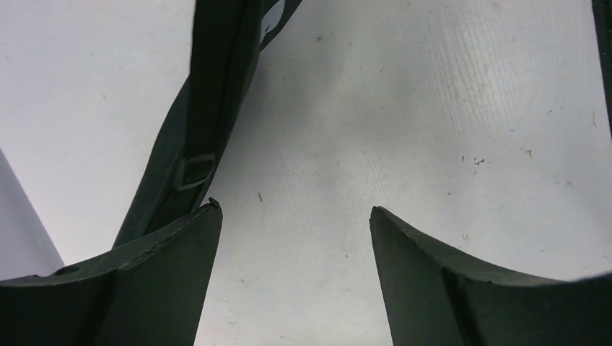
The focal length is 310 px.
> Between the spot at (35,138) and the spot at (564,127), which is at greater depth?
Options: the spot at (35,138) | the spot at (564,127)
the spot at (35,138)
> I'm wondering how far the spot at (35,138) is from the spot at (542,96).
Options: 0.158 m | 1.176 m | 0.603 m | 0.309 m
0.603 m
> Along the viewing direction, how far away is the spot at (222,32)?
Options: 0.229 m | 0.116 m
0.116 m
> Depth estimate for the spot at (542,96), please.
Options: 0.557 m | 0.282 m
0.282 m
